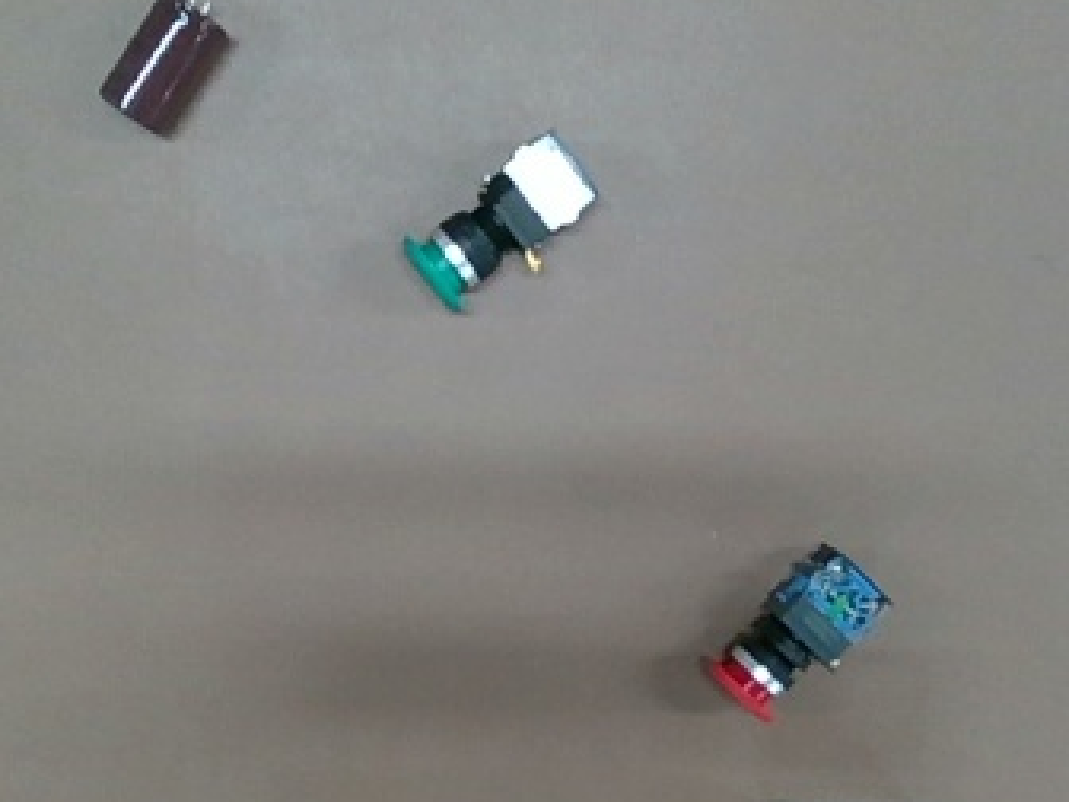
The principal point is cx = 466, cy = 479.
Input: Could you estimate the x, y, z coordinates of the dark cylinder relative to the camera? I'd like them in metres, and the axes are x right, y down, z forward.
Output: (-0.120, -0.170, 0.493)
